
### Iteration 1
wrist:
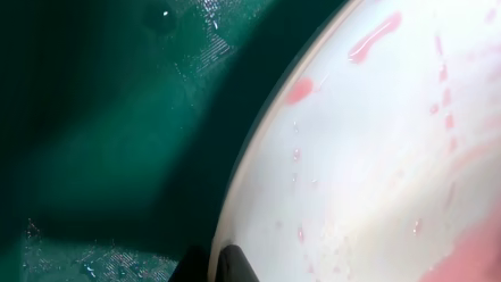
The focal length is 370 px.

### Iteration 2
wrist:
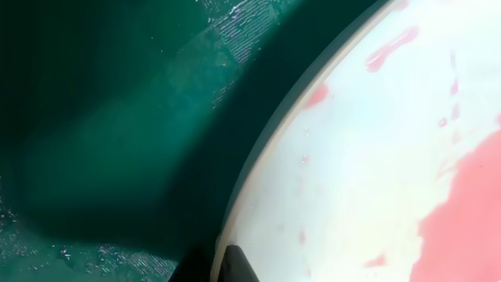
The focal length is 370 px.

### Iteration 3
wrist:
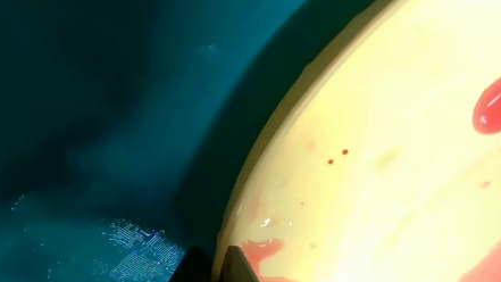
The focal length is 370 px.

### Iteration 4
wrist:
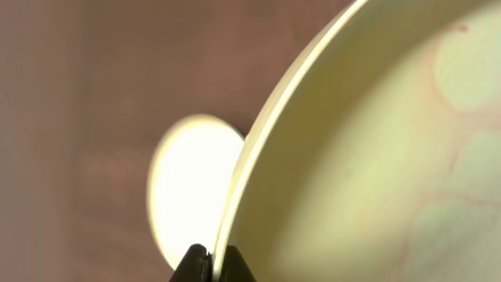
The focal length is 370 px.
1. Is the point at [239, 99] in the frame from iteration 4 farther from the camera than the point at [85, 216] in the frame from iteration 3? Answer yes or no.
Yes
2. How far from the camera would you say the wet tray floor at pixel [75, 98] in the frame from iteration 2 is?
About 0.075 metres
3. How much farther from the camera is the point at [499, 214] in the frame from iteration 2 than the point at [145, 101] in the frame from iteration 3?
0.043 metres
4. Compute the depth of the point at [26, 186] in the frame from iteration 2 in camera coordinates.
About 0.080 metres
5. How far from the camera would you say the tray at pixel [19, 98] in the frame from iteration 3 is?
About 0.072 metres
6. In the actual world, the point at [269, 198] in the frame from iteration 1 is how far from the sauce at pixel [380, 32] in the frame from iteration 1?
About 0.048 metres
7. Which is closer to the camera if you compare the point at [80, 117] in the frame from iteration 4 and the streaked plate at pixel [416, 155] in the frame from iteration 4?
The streaked plate at pixel [416, 155] in the frame from iteration 4
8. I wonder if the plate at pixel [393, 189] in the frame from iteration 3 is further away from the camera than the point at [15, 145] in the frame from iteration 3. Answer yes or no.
Yes
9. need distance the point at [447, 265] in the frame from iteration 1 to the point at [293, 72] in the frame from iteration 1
About 0.088 metres
